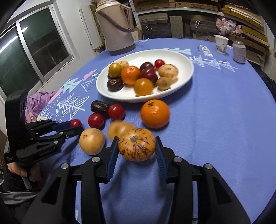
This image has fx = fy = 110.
open gripper how much for the striped fruit at pixel (136, 146)?
4.0 centimeters

